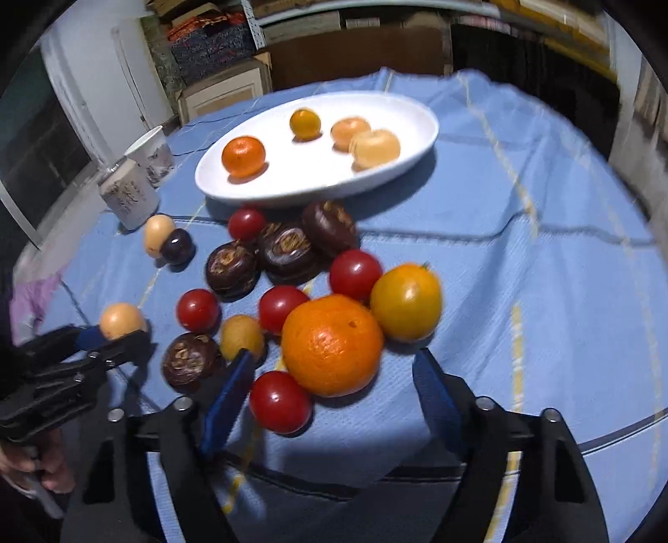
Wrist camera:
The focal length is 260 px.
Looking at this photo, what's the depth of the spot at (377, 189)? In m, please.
0.203
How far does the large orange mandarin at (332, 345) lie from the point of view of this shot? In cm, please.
9.8
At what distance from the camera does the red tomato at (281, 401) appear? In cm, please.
10.1
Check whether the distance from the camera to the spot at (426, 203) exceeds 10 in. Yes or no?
No
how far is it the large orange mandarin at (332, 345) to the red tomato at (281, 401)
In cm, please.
3.5
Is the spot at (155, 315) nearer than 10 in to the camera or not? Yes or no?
Yes
